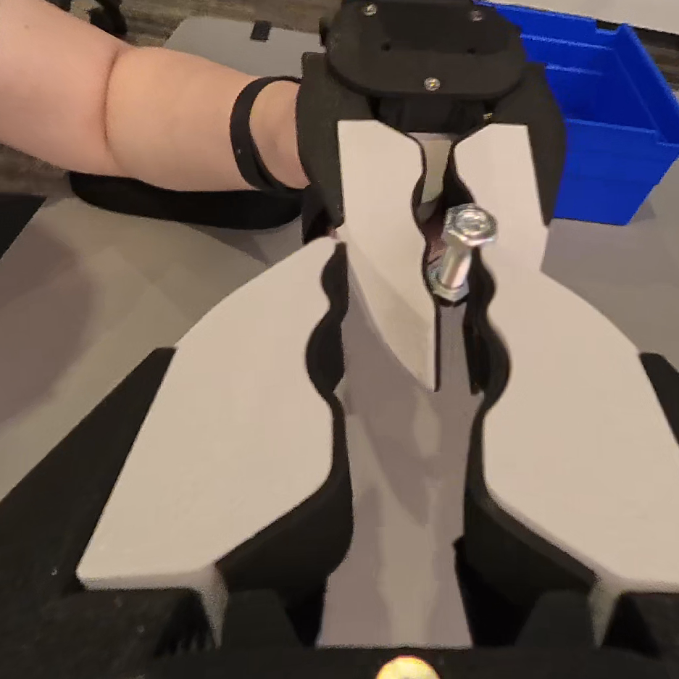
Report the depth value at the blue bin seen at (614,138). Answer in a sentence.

The blue bin seen at (614,138) sits about 41.3 centimeters away.

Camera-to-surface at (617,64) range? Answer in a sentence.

That's 53.6 centimeters.

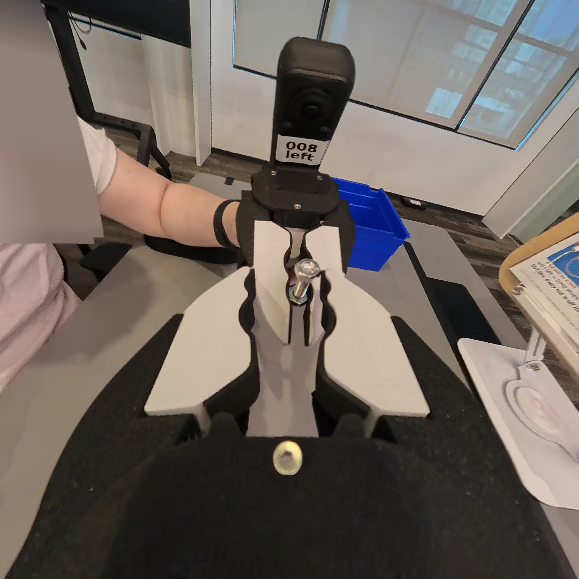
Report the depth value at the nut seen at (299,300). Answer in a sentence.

The nut seen at (299,300) sits about 15.8 centimeters away.

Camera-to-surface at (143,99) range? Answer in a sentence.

That's 226.1 centimeters.

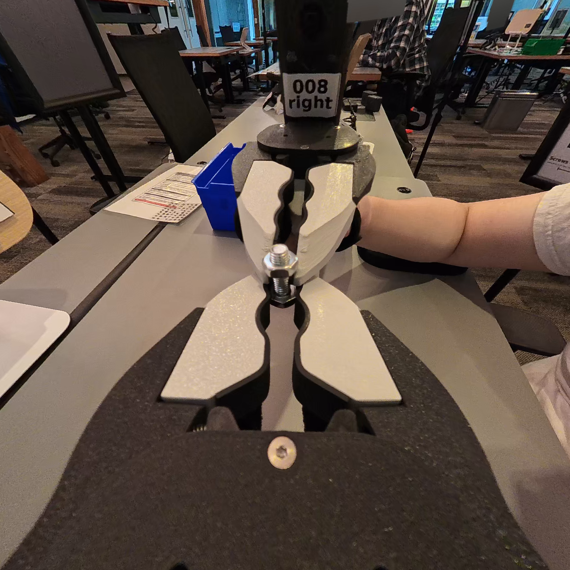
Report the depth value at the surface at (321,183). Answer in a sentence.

The surface at (321,183) sits about 13.6 centimeters away.

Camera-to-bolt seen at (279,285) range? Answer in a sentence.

That's 10.8 centimeters.

